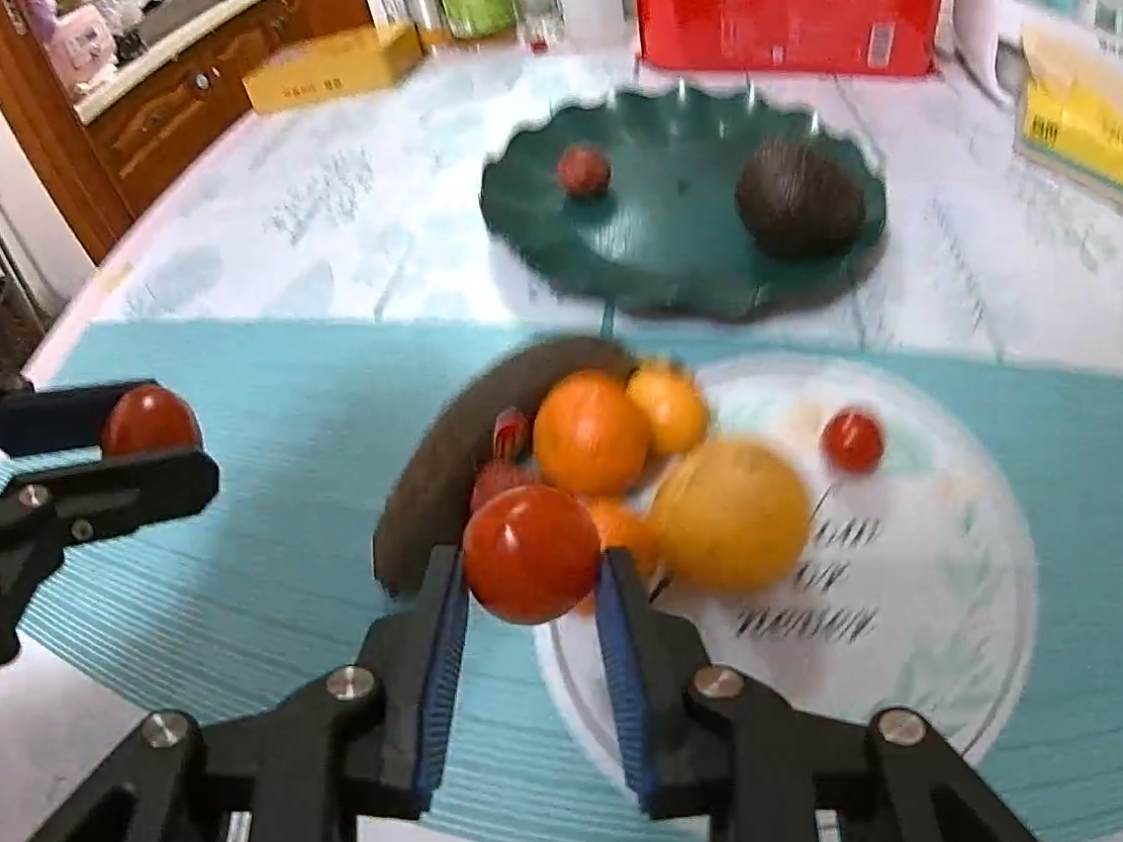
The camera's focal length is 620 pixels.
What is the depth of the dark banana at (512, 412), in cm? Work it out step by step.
Real size: about 12.7 cm
Edge pixels: (372, 557), (589, 335)
Apparent size = sqrt((589 - 372)^2 + (557 - 335)^2) = 310 px
Distance from the camera = focal length * real size / apparent size = 620 * 12.7 / 310 = 25.4 cm
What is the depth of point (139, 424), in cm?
12.6
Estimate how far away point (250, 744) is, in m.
0.064
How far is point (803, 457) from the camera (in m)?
0.236
